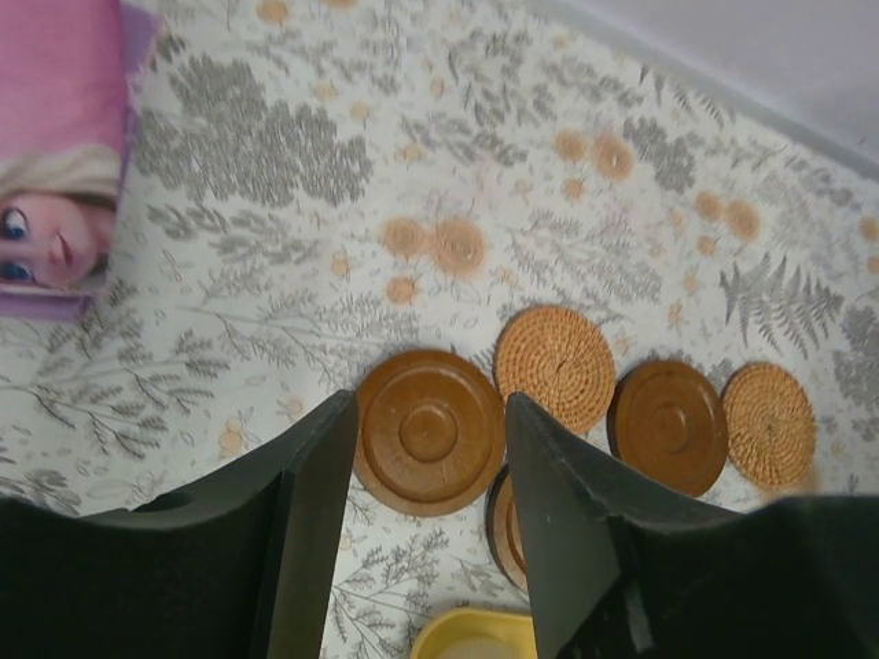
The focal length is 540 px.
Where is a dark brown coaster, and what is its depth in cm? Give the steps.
Pixel: (431, 442)
Edge pixels: (429, 350), (429, 515)
Size in pixels = 515 - 350 = 165 px
Physical size ≈ 10.7 cm
Distance from the camera = focal length · physical size / size in pixels = 540 · 10.7 / 165 = 35.0 cm
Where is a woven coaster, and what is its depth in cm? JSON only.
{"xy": [554, 357], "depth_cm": 39.5}
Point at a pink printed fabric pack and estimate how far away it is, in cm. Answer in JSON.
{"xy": [72, 55], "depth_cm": 29.6}
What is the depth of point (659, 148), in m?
0.474
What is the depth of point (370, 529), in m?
0.337
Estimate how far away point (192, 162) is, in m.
0.341
